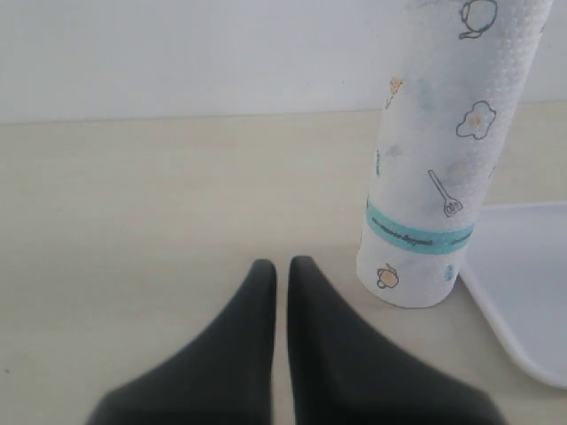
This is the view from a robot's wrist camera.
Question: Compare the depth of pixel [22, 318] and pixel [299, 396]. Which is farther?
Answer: Pixel [22, 318], it's more distant.

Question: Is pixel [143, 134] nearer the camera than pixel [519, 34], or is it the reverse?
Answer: Pixel [519, 34] sits closer.

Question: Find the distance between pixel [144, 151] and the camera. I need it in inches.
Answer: Roughly 22.3 inches.

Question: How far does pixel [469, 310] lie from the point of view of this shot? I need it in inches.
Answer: The depth is 13.3 inches.

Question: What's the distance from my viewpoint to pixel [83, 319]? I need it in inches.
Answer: The depth is 13.2 inches.

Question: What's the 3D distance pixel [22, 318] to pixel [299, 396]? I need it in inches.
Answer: Somewhere around 12.6 inches.

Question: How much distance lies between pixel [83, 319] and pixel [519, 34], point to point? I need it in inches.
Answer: That's roughly 13.6 inches.

